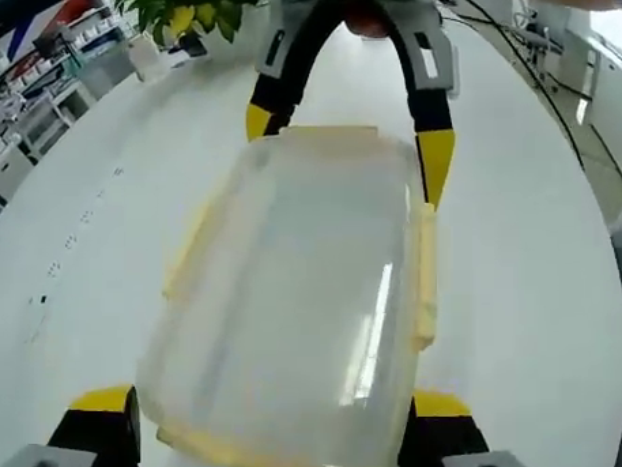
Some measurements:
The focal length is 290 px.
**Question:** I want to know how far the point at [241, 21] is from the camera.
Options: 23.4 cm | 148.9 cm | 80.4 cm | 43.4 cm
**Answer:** 43.4 cm

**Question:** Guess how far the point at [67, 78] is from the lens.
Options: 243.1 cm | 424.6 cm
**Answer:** 243.1 cm

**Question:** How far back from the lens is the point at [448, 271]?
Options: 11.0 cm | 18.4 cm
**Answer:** 18.4 cm

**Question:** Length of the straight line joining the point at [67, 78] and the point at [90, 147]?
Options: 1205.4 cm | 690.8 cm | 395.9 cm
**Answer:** 395.9 cm

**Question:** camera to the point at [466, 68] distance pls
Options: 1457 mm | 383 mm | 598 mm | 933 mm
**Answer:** 383 mm

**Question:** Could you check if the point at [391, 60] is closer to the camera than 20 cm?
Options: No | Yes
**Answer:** No

